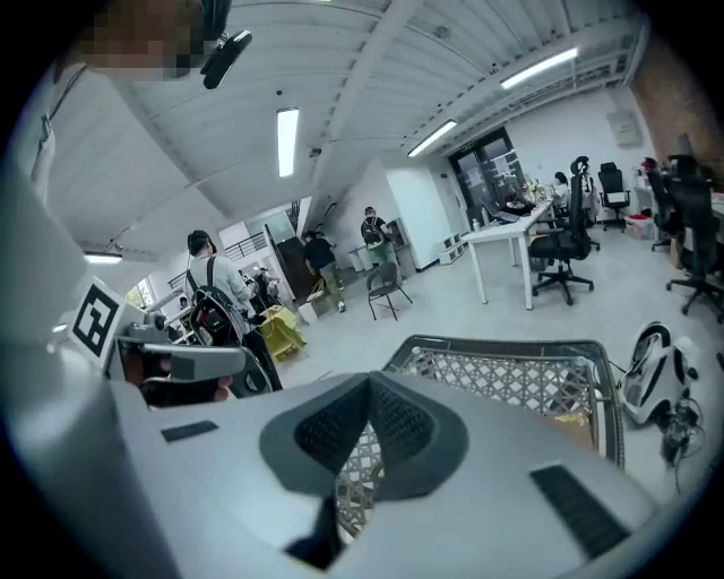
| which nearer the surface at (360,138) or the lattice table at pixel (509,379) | The lattice table at pixel (509,379) |
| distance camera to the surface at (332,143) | 205 cm |
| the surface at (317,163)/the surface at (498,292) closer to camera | The surface at (498,292) |
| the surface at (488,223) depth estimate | 161 cm |
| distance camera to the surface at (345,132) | 216 cm |
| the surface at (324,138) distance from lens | 207 cm |
